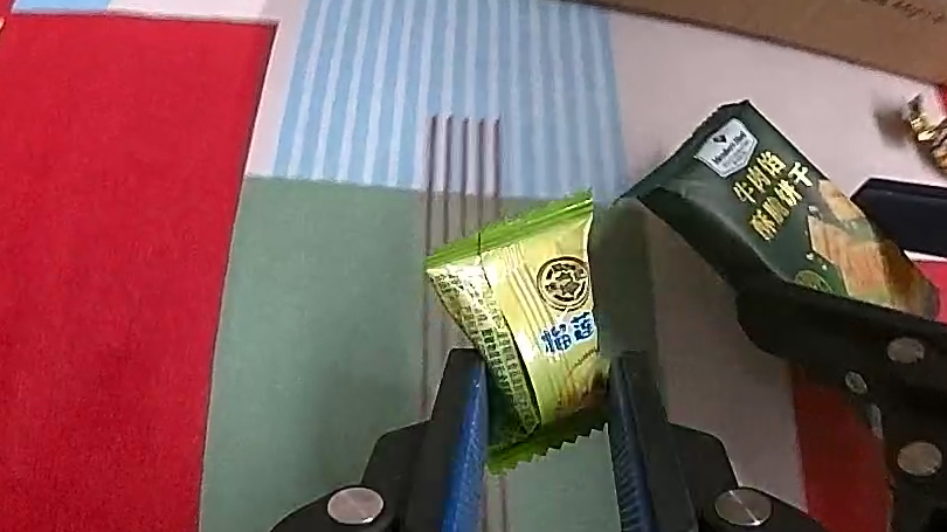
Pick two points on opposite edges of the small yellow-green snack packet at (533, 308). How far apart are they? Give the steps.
True size ≈ 4.0 cm
Edges: (503, 218), (576, 437)
Size in the image = √((576 − 503)² + (437 − 218)²) = 231 px
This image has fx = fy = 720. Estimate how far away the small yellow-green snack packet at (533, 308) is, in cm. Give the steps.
Depth = focal length × true size ÷ size in the image = 720 × 4.0 ÷ 231 = 12.5 cm
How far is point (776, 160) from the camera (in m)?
0.173
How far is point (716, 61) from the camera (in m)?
0.242
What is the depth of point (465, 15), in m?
0.226
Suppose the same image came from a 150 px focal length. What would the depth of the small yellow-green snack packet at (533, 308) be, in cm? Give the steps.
Depth = focal length × true size ÷ size in the image = 150 × 4.0 ÷ 231 = 2.6 cm
